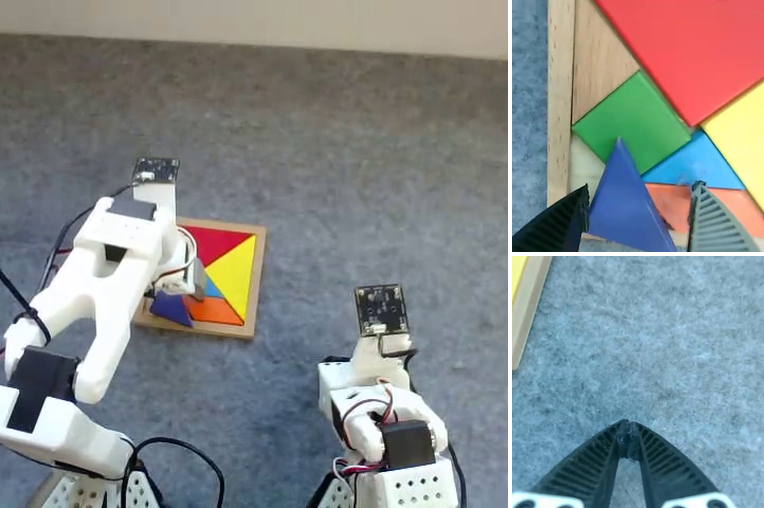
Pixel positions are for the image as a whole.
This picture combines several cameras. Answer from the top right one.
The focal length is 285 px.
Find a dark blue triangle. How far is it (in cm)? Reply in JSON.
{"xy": [625, 212], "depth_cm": 11.7}
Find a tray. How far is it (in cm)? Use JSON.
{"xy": [560, 95], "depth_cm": 11.0}
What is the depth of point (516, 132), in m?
0.127
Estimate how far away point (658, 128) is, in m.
0.113
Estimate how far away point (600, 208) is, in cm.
11.7
